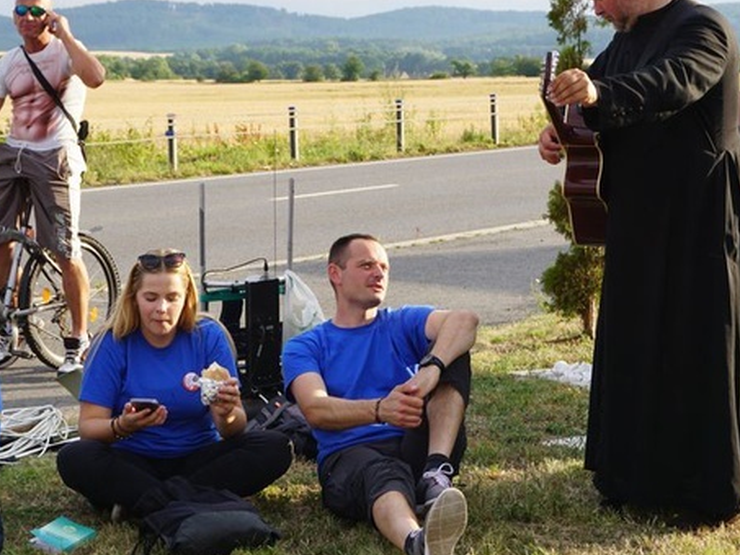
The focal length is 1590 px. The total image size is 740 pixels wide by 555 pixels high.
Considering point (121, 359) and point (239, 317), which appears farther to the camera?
point (239, 317)

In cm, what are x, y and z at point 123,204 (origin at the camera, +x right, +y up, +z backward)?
(-282, 83, -1809)

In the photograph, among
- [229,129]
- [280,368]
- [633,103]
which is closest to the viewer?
[633,103]

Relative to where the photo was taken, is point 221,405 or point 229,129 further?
point 229,129

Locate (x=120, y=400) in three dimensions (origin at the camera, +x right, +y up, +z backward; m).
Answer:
(-0.96, -0.48, -6.10)

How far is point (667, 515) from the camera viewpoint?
586 cm

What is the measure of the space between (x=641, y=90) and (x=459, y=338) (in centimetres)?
123

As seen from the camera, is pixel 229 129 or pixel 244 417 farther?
pixel 229 129

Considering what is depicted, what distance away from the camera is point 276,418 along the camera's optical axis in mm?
6998

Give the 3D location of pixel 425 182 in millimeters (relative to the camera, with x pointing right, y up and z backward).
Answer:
(722, 1246, -20818)

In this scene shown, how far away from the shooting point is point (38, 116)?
8.62 m

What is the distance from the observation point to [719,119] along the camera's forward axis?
18.8 ft

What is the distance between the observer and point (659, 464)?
18.9 feet

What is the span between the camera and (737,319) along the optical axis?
5.74m

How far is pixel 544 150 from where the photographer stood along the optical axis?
5.98 metres

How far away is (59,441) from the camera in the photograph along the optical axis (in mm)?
7318

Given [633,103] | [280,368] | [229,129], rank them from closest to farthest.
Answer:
1. [633,103]
2. [280,368]
3. [229,129]

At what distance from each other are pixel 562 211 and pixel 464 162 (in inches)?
599

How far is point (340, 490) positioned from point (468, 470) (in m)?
0.94

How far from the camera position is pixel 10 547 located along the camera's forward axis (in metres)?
5.66

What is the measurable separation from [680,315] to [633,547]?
2.77ft

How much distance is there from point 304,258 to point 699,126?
27.1ft

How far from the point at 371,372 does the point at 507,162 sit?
18007mm
